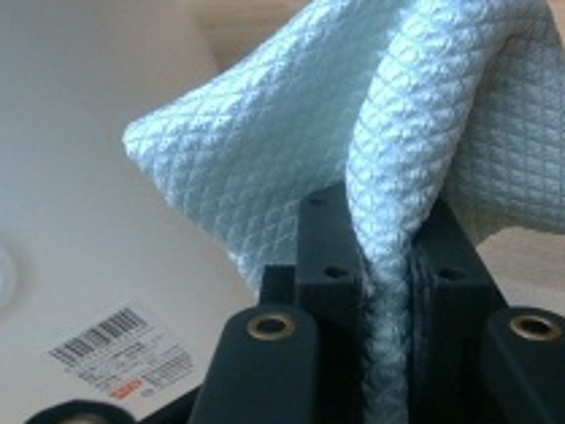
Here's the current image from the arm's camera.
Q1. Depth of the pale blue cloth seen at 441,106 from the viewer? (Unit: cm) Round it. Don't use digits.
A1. nine centimetres

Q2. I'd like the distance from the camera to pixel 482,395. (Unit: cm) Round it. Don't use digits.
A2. seven centimetres

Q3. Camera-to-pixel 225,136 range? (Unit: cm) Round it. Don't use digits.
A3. nine centimetres

